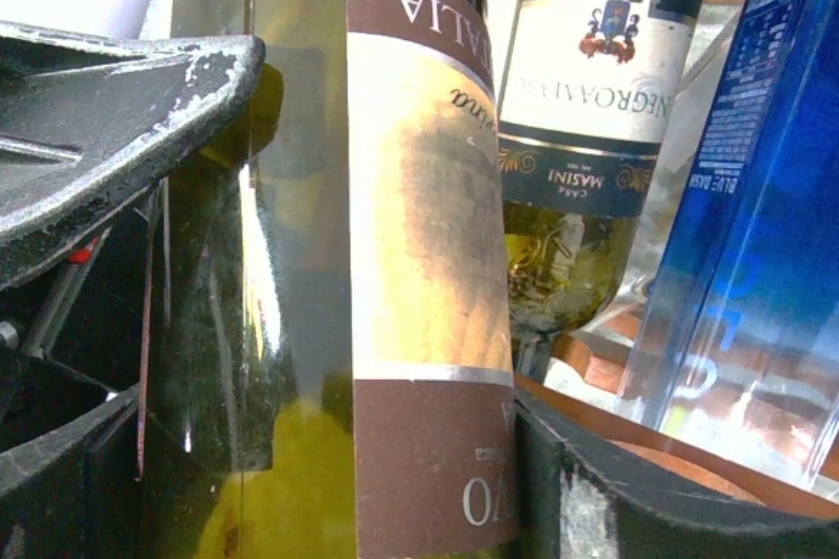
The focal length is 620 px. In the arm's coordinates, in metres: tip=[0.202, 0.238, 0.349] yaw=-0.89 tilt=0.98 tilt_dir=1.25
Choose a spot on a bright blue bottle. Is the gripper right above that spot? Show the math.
Bright blue bottle: pixel (831, 138)
Going straight down, the gripper lands at: (611, 322)
Offset right in the image ≈ 0.086 m
Offset up in the image ≈ 0.070 m
Image right, in the arm's axes = (cos(yaw), sin(yaw)) = (cos(-0.89), sin(-0.89)) = (0.629, -0.777)
Image up, in the arm's axes = (-sin(yaw), cos(yaw)) = (0.777, 0.629)
Move = offset right · image right + offset up · image up = 0.086 · (0.629, -0.777) + 0.070 · (0.777, 0.629) = (0.108, -0.023) m
Goal = tip + move = (0.202, 0.238) + (0.108, -0.023) = (0.310, 0.215) m
Distance to move = √(0.108² + (-0.023)²) = 0.110 m
Lined up (within 0.02 m)? 0.110 ≥ 0.02, so no
